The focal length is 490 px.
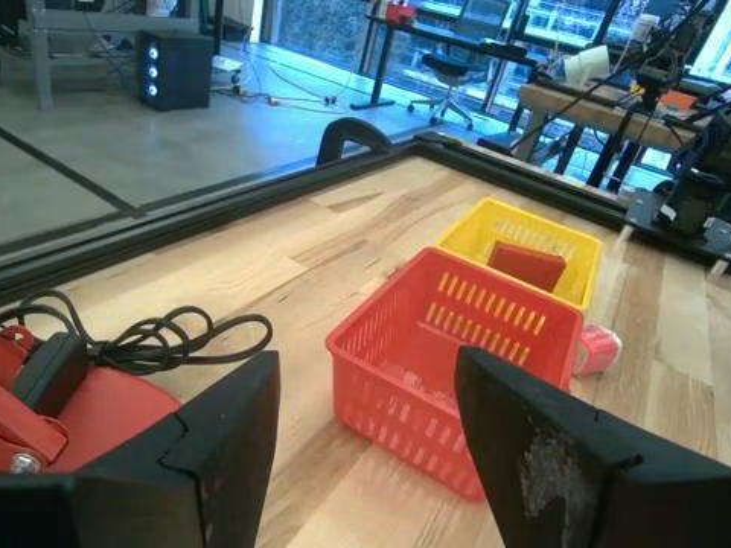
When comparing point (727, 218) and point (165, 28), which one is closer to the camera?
point (727, 218)

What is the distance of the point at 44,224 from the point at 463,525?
227.2cm

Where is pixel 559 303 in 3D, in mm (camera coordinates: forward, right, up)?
(333, 127, -20)

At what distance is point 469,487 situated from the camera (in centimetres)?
24.9

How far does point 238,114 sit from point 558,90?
256.8 cm

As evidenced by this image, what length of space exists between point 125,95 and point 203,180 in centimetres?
157.7

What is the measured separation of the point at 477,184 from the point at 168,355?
55.6cm

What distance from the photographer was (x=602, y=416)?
0.243 feet

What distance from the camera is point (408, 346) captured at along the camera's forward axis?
1.163ft

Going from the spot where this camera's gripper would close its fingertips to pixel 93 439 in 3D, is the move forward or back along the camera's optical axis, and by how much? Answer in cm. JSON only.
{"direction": "forward", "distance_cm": 9.2}

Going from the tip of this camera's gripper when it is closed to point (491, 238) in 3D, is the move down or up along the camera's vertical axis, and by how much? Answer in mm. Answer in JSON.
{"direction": "up", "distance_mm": 55}

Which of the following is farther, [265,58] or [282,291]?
[265,58]

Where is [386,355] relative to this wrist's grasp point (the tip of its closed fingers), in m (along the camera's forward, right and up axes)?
(0.223, 0.011, -0.035)

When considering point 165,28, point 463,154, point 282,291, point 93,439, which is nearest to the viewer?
point 93,439

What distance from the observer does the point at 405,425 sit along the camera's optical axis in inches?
9.75

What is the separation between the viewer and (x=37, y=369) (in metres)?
0.19

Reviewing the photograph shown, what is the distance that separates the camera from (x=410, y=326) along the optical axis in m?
0.36

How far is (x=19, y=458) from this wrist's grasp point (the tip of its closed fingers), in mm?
126

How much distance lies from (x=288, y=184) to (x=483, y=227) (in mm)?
207

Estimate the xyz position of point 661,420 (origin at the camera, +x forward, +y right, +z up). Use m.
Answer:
(0.350, 0.202, -0.101)

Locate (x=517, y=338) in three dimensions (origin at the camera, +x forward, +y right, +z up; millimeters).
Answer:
(351, 105, -45)

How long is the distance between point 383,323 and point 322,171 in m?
0.32

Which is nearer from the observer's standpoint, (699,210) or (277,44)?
(699,210)

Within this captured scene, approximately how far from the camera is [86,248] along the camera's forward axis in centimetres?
33.7

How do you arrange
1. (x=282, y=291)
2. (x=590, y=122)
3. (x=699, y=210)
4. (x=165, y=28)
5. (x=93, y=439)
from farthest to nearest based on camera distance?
(x=165, y=28)
(x=590, y=122)
(x=699, y=210)
(x=282, y=291)
(x=93, y=439)

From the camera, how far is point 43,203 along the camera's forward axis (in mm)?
2129

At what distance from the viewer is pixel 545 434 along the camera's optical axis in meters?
0.07
